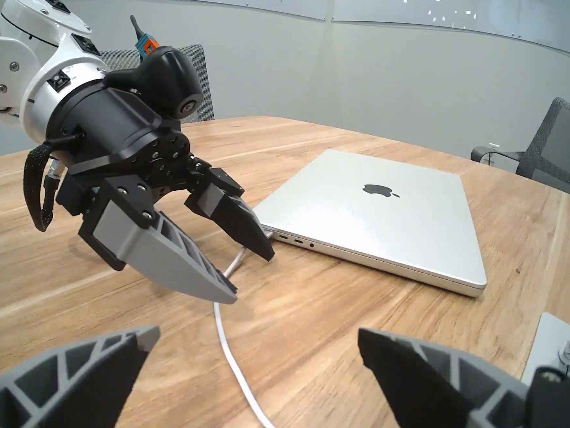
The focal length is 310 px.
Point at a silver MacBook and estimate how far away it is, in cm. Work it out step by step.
Location: (394, 217)
Edge pixels: (284, 183), (476, 239)
Apparent size = sqrt((476 - 284)^2 + (239 - 183)^2) = 200 px
True size: about 21.7 cm
Distance = focal length * true size / apparent size = 310 * 21.7 / 200 = 33.6 cm
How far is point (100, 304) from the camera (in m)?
0.220
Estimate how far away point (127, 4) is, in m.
1.487
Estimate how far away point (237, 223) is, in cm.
25.9
